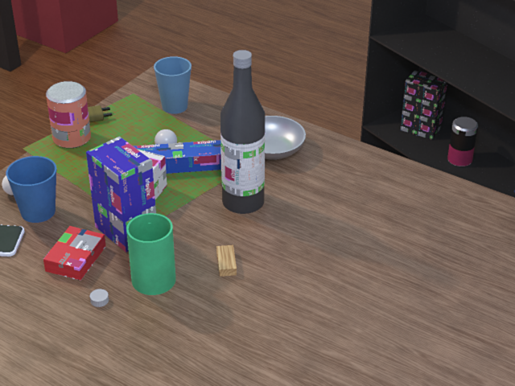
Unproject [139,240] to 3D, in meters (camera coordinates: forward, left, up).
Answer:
(1.561, 0.182, -0.074)

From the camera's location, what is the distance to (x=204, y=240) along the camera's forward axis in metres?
1.734

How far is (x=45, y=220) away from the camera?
5.816 ft

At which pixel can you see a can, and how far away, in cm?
[68, 114], 189.4 cm

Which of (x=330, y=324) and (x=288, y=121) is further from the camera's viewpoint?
(x=288, y=121)

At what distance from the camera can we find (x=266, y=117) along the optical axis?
77.64 inches

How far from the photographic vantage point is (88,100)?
3511mm

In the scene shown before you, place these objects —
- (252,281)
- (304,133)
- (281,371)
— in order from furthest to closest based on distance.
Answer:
(304,133), (252,281), (281,371)

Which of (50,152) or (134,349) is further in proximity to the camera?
(50,152)

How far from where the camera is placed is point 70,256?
1.657 m

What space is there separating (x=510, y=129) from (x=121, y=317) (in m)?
1.464

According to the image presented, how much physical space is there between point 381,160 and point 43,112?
182.2 cm

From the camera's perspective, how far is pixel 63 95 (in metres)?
1.891

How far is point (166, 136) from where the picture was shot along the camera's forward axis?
1910 mm

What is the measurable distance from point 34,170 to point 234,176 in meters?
0.356

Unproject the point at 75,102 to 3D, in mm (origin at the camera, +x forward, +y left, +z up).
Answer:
(1885, 340, 169)

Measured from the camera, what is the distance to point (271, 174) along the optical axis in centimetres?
188.4

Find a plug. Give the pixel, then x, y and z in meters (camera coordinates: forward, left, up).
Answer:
[97,113], at (2.007, 0.317, 0.157)

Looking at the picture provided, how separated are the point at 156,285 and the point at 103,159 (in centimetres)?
22.2
